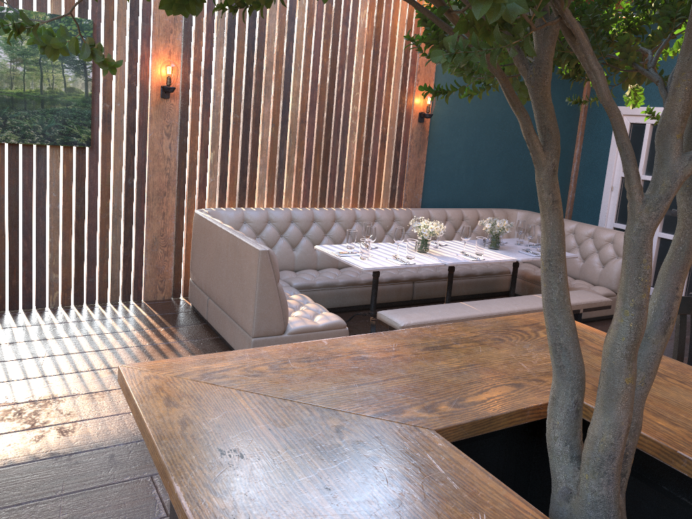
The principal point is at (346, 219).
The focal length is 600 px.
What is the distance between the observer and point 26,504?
2.56 metres

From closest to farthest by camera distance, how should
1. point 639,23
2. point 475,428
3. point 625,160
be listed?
point 625,160 → point 475,428 → point 639,23

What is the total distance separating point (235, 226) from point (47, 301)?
170cm

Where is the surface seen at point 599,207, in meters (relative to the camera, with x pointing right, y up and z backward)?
(3.27, 0.16, -7.69)

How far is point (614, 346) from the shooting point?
122 centimetres

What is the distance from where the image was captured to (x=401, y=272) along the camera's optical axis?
595 centimetres

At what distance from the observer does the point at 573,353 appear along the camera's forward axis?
1.37 metres

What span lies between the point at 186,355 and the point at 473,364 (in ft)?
9.33

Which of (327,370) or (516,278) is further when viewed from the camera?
(516,278)

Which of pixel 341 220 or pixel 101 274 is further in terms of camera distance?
pixel 341 220

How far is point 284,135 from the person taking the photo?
5.74 metres

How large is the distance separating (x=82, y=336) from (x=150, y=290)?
0.97 metres

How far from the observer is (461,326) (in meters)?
2.27

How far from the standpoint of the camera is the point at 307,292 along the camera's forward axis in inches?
207

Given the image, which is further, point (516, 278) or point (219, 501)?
point (516, 278)

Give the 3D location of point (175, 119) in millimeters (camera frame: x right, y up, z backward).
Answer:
(-1481, 867, -5189)

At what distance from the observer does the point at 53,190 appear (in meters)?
4.81

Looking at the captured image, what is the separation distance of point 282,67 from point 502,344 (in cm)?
412

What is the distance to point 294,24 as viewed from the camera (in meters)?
5.59

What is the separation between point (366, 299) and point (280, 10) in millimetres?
2788

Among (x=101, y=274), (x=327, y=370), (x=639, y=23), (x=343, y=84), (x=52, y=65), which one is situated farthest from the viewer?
(x=343, y=84)

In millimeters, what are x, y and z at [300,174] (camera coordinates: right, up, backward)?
(-450, 439, -5901)

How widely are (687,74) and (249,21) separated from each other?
4.80 metres
